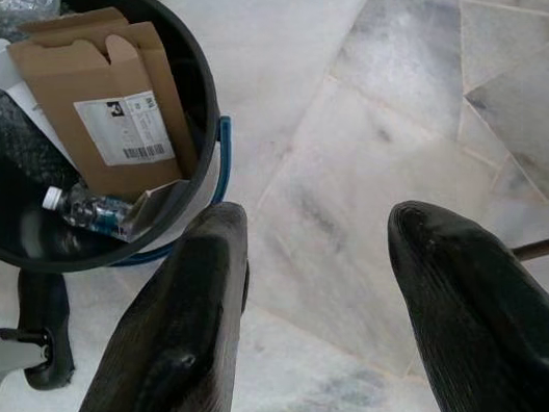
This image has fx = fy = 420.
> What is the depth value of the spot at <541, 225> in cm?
roughly 64.6 centimeters
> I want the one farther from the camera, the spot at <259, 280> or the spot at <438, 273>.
the spot at <259, 280>
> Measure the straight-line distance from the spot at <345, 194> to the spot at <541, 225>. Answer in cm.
roughly 29.5 centimeters
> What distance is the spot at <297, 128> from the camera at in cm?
roughly 65.1 centimeters
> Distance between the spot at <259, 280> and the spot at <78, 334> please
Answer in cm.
roughly 28.3 centimeters
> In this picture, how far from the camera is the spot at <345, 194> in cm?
roughly 64.4 centimeters
